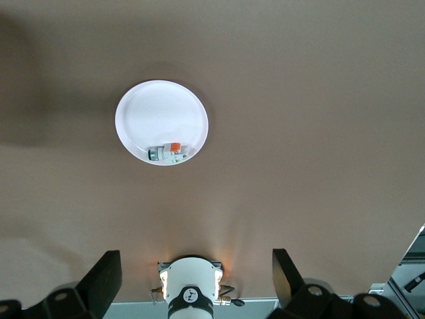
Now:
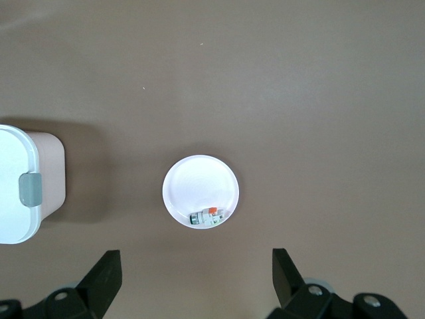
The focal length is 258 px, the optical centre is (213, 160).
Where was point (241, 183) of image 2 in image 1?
[211, 118]
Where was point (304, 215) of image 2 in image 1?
[275, 158]
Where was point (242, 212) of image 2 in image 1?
[208, 150]
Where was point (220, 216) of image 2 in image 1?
[183, 155]
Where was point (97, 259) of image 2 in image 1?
[40, 187]
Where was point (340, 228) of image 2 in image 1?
[308, 173]
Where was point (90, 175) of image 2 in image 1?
[14, 90]
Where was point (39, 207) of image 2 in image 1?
out of view
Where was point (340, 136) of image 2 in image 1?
[336, 76]
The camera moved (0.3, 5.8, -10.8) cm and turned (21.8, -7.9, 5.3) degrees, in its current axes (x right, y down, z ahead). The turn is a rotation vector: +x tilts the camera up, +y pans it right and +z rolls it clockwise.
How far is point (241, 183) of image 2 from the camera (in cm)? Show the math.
Same point in image 1: (211, 118)
Lens distortion: small
With the camera's turn undone = (211, 118) rotated by (-21.8, 7.9, -5.3) degrees = (248, 216)
Disparity in y = 216 - 183 = 33 px
Pixels from centre = 216 - 160 = 56 px
Depth = (focal length × move down - pixels from centre × move ahead) / disparity = (258 × 5.8 - 56 × (-10.8)) / 33 = (1496.4 - (-604.8)) / 33 = 2101.2 / 33 = 63.7 cm
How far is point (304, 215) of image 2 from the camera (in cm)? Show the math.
Same point in image 1: (275, 158)
Lens distortion: small
With the camera's turn undone = (275, 158) rotated by (-21.8, 7.9, -5.3) degrees = (325, 255)
Disparity in y = 255 - 215 = 40 px
Pixels from centre = 255 - 160 = 95 px
Depth = (focal length × move down - pixels from centre × move ahead) / disparity = (258 × 5.8 - 95 × (-10.8)) / 40 = (1496.4 - (-1026)) / 40 = 2522.4 / 40 = 63.1 cm
